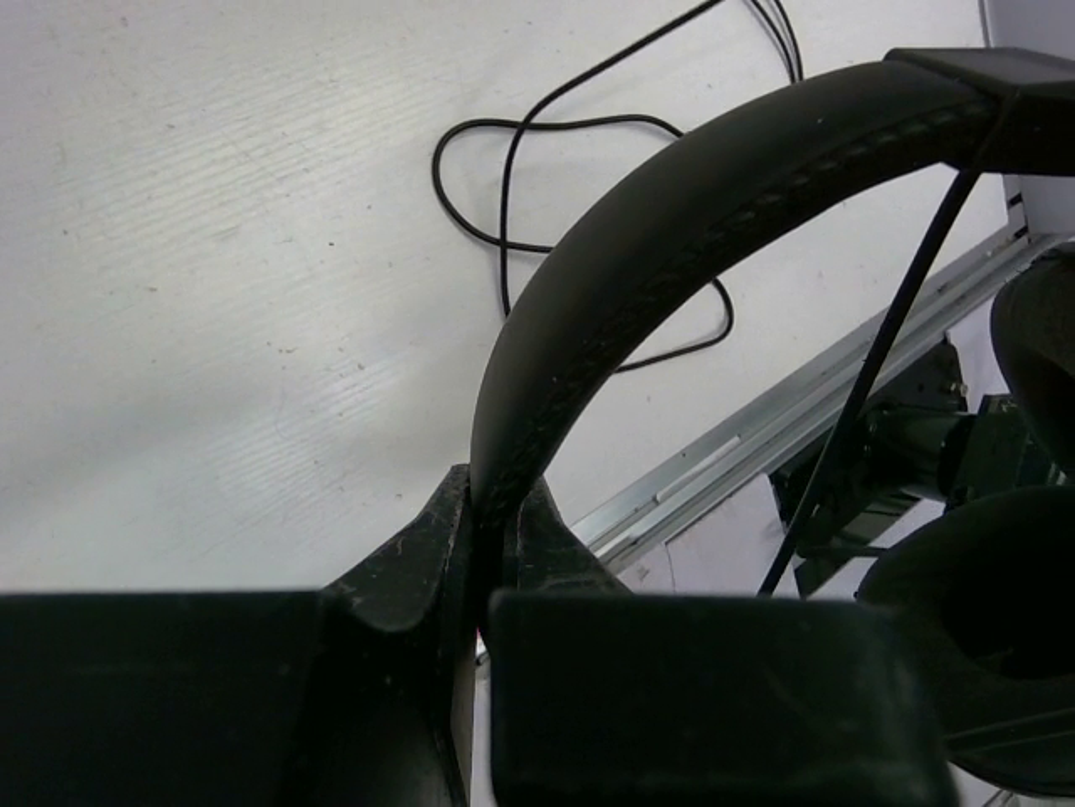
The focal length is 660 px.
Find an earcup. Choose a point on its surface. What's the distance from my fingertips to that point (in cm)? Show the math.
Where the fingertips would meet: at (501, 484), depth ~ 14.9 cm
Earcup: at (976, 589), depth ~ 16.6 cm
Forward = object depth - fingertip depth = 16.6 - 14.9 = 1.7 cm
Right of the fingertips ~ 12.0 cm
Down from the fingertips ~ 2.9 cm
Total distance = sqrt(forward**2 + right**2 + down**2) = sqrt(1.7**2 + 12.0**2 + 2.9**2) = 12.5 cm
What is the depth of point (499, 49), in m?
0.316
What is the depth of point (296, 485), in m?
0.300
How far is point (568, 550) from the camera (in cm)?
9.6
